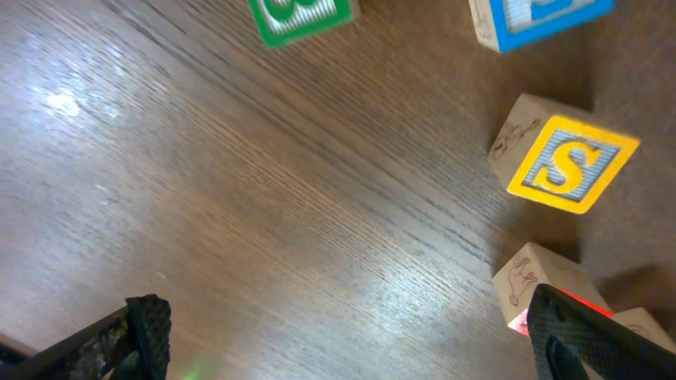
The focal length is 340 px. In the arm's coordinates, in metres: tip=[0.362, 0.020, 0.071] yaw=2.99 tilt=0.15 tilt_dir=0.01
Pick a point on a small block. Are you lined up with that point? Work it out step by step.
Small block: at (635, 318)
Where the gripper would land: (361, 186)
Error right in the picture: about 0.141 m
Error up in the picture: about -0.059 m
Picture right, in the arm's axes = (cos(yaw), sin(yaw)) = (cos(2.99), sin(2.99)) = (-0.989, 0.151)
Picture up, in the arm's axes = (-sin(yaw), cos(yaw)) = (-0.151, -0.989)
Move = error right * picture right + error up * picture up = 0.141 * (-0.989, 0.151) + (-0.059) * (-0.151, -0.989) = (-0.131, 0.080) m
New position = tip + move = (0.362, 0.020) + (-0.131, 0.080) = (0.231, 0.100) m
Length of the move = sqrt((-0.131)^2 + 0.080^2) = 0.153 m
Lined up (within 0.02 m)? 0.153 >= 0.02, so no
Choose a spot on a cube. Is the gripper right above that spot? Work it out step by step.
Cube: at (292, 20)
Where the gripper would land: (361, 186)
Error right in the picture: about -0.022 m
Error up in the picture: about 0.071 m
Picture right, in the arm's axes = (cos(yaw), sin(yaw)) = (cos(2.99), sin(2.99)) = (-0.989, 0.151)
Picture up, in the arm's axes = (-sin(yaw), cos(yaw)) = (-0.151, -0.989)
Move = error right * picture right + error up * picture up = -0.022 * (-0.989, 0.151) + 0.071 * (-0.151, -0.989) = (0.011, -0.074) m
New position = tip + move = (0.362, 0.020) + (0.011, -0.074) = (0.373, -0.054) m
Length of the move = sqrt(0.011^2 + (-0.074)^2) = 0.075 m
Lined up (within 0.02 m)? 0.075 >= 0.02, so no
